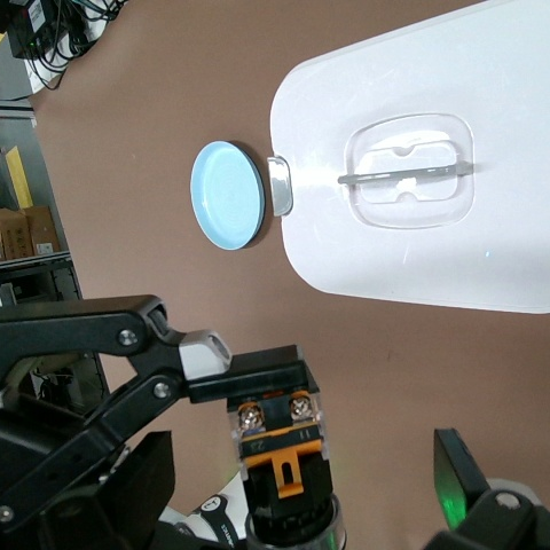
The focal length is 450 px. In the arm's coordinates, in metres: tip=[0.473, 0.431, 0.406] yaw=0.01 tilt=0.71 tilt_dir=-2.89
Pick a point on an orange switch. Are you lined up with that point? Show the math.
Orange switch: at (279, 440)
Going straight down, the gripper lands at: (518, 284)
Offset right in the picture ≈ 0.013 m, after correcting for the viewing angle (in raw pixels, the point is left of the landing spot)
Offset up in the picture ≈ 0.019 m, after correcting for the viewing angle (in raw pixels, the point is below the landing spot)
Picture right, in the arm's axes = (cos(yaw), sin(yaw)) = (cos(0.01), sin(0.01)) = (1.000, 0.010)
Picture up, in the arm's axes = (-sin(yaw), cos(yaw)) = (-0.010, 1.000)
Move = offset right × picture right + offset up × picture up = 0.013 × (1.000, 0.010) + 0.019 × (-0.010, 1.000) = (0.013, 0.019) m
Target = tip + move = (0.473, 0.431) + (0.013, 0.019) = (0.486, 0.450) m
Length of the move = √(0.013² + 0.019²) = 0.023 m
Lined up (within 0.02 m)? 0.023 ≥ 0.02, so no
